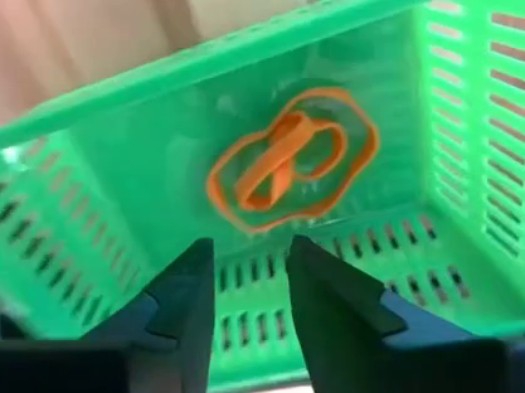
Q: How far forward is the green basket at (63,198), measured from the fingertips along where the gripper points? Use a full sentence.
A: Measured along the approach axis, the fingertips are short of the green basket at (63,198) by 37 millimeters.
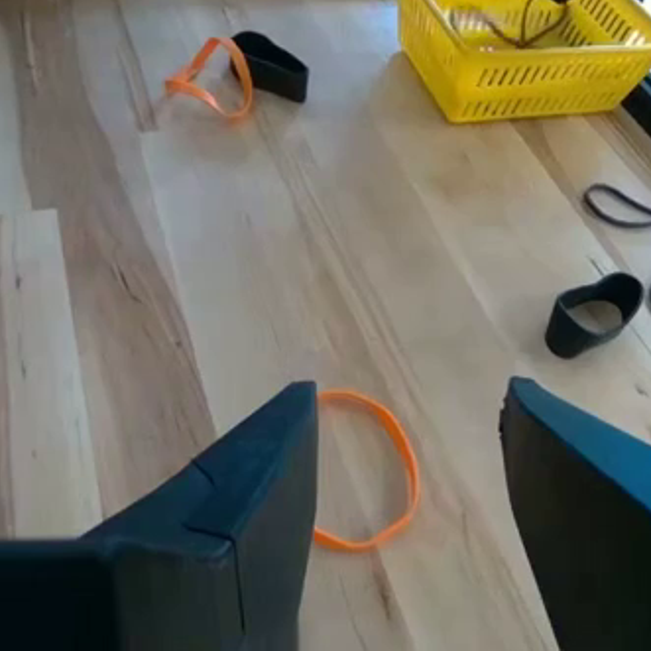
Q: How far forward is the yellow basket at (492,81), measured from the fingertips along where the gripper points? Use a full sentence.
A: Measured along the approach axis, the fingertips are short of the yellow basket at (492,81) by 286 millimeters.
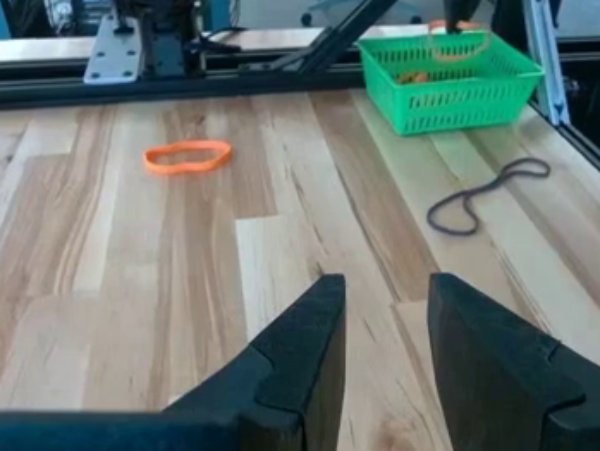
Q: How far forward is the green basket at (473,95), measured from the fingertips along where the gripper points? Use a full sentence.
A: Measured along the approach axis, the fingertips are short of the green basket at (473,95) by 412 millimeters.
